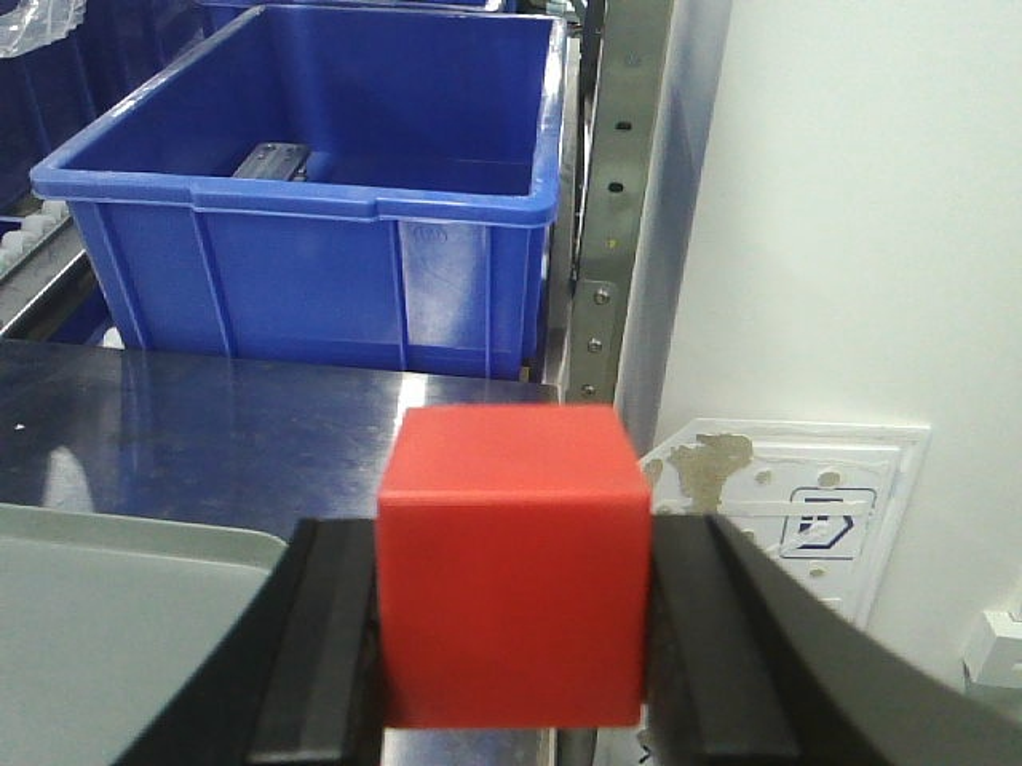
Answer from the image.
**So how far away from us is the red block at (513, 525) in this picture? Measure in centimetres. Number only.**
9

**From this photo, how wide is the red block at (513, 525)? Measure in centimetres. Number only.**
3

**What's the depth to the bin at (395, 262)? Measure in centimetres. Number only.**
54

